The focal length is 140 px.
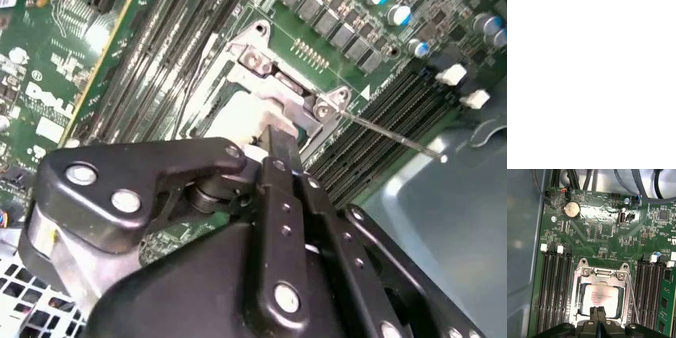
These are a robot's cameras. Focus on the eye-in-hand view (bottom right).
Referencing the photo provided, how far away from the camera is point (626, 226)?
188mm

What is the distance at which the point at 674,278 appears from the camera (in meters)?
0.159

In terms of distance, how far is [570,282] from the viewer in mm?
183

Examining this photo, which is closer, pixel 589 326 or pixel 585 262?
pixel 589 326

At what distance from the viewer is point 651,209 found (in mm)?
189

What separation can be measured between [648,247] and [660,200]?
0.205 feet

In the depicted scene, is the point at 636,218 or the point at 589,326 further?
the point at 636,218

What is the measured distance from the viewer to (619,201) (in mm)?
189

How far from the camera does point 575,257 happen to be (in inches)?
7.33

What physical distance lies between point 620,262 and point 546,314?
119 millimetres

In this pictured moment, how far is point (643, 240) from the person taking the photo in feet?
0.617

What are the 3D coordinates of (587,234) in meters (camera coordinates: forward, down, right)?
(0.187, -0.026, -0.005)

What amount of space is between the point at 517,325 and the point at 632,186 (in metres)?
0.239

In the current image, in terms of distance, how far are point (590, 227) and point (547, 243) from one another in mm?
61

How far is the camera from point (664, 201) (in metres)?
0.182

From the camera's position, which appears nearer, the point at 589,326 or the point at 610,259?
the point at 589,326

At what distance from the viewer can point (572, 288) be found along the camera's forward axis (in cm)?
18.3

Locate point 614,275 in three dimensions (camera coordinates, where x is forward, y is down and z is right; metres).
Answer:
(0.181, 0.028, 0.030)

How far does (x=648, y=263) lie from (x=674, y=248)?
0.044 metres

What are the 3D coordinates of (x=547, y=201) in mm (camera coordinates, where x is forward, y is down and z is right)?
(185, -70, -59)

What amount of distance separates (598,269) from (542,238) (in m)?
0.085
